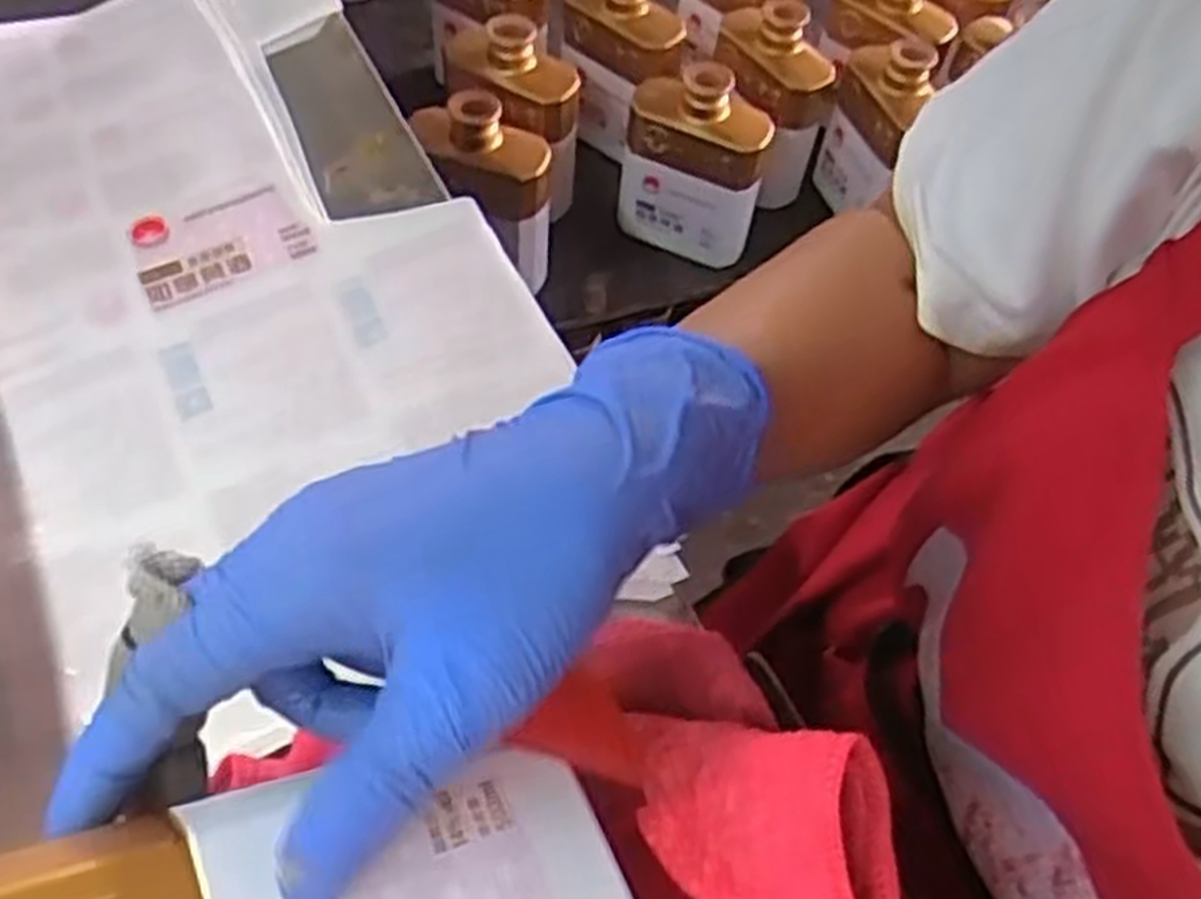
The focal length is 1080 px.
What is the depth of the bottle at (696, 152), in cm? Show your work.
Opposite edges: (711, 61), (711, 269)
Real span: about 17.1 cm
Span in pixels = 269 - 61 = 208 px
Distance from the camera = focal length * real span / span in pixels = 1080 * 17.1 / 208 = 88.8 cm
